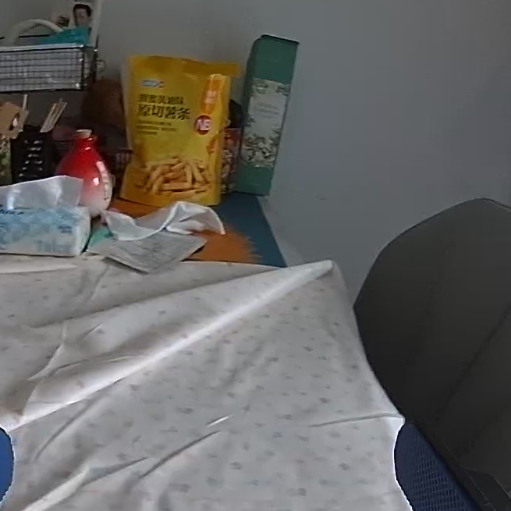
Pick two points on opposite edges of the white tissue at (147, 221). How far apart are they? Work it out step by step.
Physical span ≈ 18.2 cm
Opposite edges: (106, 224), (218, 216)
Span in pixels = √((218 - 106)² + (224 - 216)²) = 112 px
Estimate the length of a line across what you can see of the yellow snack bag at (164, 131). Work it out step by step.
Physical span ≈ 18.1 cm
Opposite edges: (127, 127), (223, 138)
Span in pixels = √((223 - 127)² + (138 - 127)²) = 97 px
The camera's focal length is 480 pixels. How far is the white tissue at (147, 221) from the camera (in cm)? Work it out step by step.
Depth = focal length × physical span / span in pixels = 480 × 18.2 / 112 = 78.0 cm
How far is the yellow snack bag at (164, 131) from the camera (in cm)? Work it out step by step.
Depth = focal length × physical span / span in pixels = 480 × 18.1 / 97 = 89.6 cm
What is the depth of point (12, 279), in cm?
58.2
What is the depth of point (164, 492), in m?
0.329
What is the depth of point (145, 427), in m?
0.388
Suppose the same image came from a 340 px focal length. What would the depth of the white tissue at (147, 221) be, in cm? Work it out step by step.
Depth = focal length × physical span / span in pixels = 340 × 18.2 / 112 = 55.2 cm
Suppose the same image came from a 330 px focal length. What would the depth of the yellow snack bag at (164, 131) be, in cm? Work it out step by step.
Depth = focal length × physical span / span in pixels = 330 × 18.1 / 97 = 61.6 cm
